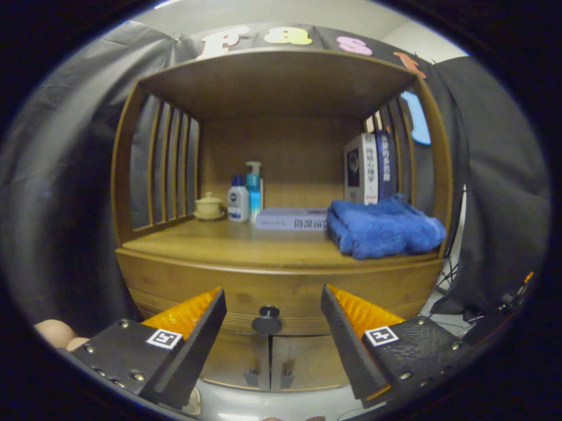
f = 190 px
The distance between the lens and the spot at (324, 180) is 0.575 m.
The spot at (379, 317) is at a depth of 0.085 m.
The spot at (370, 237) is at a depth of 0.226 m.
